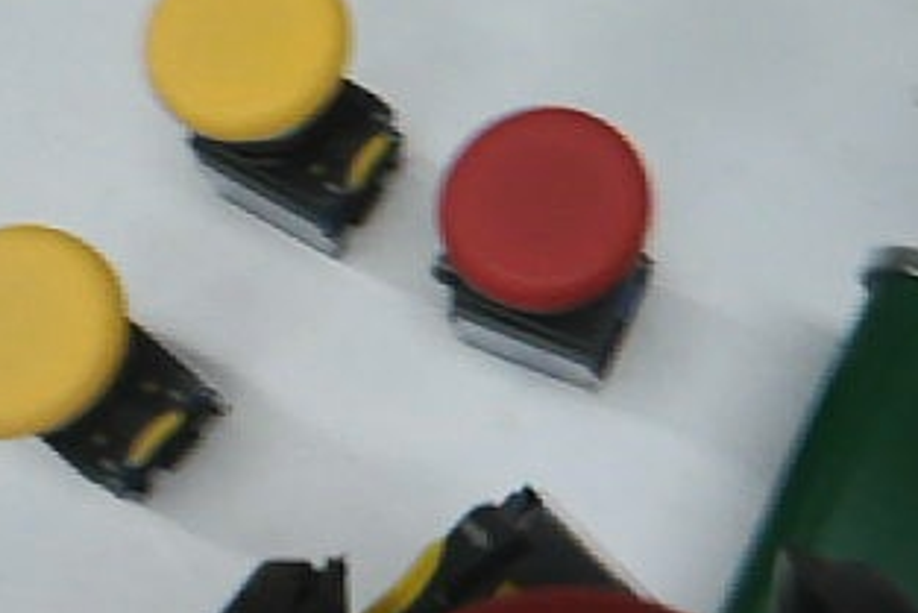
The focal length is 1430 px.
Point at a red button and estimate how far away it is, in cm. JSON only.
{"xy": [546, 189], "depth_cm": 25.3}
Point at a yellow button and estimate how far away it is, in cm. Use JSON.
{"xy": [19, 318], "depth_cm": 24.9}
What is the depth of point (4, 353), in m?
0.247
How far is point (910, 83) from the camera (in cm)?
33.8
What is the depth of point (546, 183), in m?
0.253
